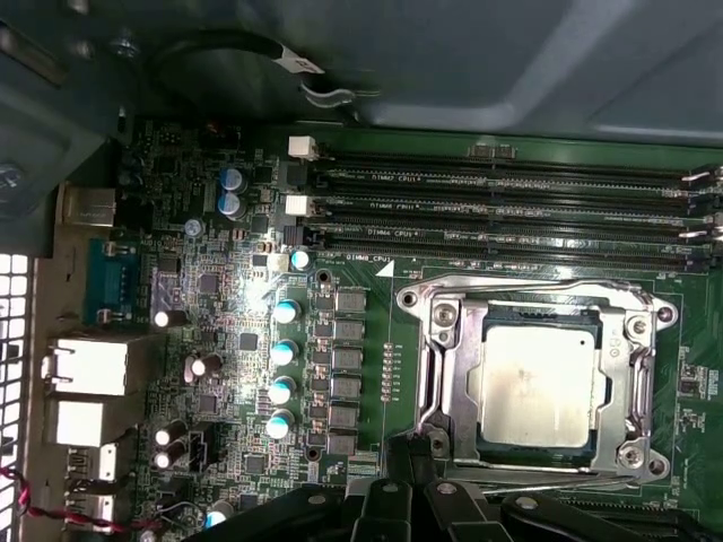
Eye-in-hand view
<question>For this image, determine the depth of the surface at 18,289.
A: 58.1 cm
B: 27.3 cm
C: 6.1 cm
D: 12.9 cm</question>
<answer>D</answer>
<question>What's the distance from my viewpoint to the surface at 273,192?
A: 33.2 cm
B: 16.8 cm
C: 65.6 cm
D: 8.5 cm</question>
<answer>B</answer>
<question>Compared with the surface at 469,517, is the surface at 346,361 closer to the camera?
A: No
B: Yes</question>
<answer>A</answer>
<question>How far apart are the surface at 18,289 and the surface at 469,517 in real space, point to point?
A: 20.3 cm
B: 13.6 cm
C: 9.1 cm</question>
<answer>B</answer>
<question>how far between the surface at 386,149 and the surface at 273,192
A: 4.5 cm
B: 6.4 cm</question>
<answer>A</answer>
